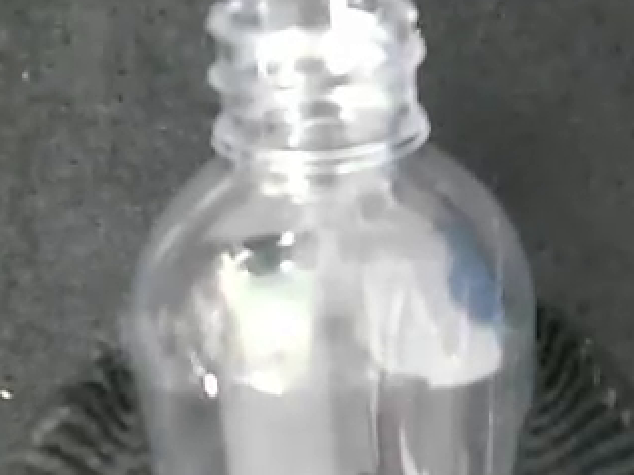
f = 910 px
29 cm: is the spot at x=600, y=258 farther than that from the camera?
Nope.
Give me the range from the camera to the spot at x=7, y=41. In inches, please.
5.0 in.
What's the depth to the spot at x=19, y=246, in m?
0.139 m.
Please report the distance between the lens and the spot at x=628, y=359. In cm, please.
14.5 cm.
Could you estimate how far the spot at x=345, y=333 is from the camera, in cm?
9.9 cm.
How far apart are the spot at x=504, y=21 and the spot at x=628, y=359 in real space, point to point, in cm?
5.9 cm.
